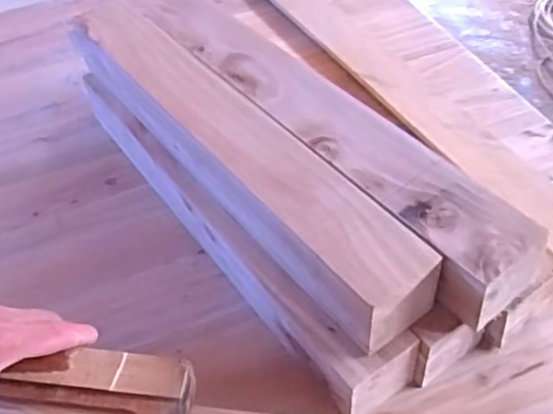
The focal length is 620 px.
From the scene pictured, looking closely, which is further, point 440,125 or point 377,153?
point 440,125

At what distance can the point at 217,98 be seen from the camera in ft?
1.667

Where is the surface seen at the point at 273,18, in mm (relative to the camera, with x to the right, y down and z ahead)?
(-3, -241, 789)

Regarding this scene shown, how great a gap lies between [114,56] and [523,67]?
1248 mm

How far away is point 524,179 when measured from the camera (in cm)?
57.1

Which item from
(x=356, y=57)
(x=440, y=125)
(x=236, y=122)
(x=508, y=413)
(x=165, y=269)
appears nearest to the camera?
(x=508, y=413)

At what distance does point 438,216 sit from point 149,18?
0.354 meters

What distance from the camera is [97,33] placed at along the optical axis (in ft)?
1.913

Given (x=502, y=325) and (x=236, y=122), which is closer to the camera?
(x=502, y=325)

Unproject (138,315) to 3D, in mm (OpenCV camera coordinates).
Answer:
(-113, 89, 507)

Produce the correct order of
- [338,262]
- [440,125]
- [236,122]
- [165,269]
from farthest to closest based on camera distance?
[440,125]
[165,269]
[236,122]
[338,262]

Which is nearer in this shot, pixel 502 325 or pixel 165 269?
pixel 502 325

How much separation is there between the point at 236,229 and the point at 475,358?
0.668ft

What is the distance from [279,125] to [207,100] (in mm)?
71

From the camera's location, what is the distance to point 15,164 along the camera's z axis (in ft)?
2.105

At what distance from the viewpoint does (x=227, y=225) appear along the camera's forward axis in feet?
1.592

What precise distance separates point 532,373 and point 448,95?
1.061ft

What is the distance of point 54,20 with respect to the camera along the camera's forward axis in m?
0.837

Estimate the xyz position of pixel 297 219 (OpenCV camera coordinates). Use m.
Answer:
(0.014, 0.008, 0.408)

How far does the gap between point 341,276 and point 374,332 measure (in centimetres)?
4.2

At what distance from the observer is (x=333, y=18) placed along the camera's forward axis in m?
0.782

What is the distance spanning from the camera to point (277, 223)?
0.420m

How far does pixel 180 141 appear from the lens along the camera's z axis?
1.682 ft
